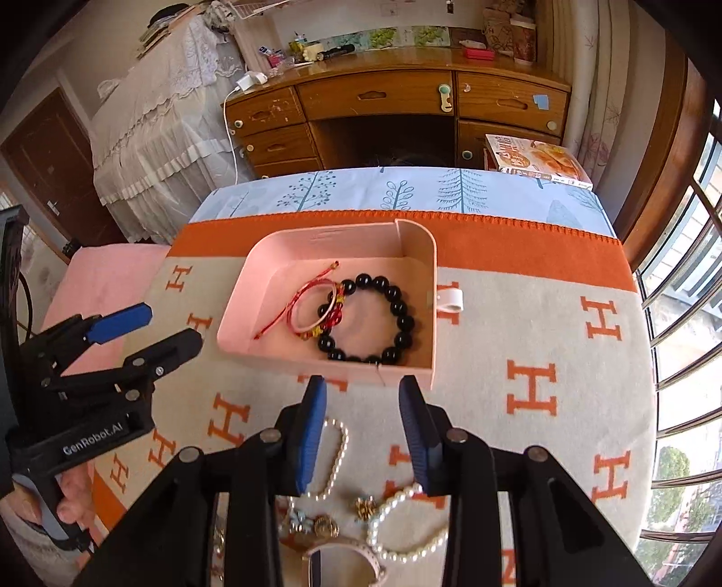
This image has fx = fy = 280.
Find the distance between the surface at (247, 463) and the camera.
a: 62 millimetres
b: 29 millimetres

a

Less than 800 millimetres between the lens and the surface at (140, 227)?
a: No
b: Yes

a

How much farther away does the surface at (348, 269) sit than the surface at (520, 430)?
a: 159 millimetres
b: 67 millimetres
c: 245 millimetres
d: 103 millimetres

d

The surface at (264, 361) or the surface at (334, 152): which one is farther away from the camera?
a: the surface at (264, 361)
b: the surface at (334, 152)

b

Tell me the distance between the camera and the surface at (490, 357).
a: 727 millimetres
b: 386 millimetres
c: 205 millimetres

c

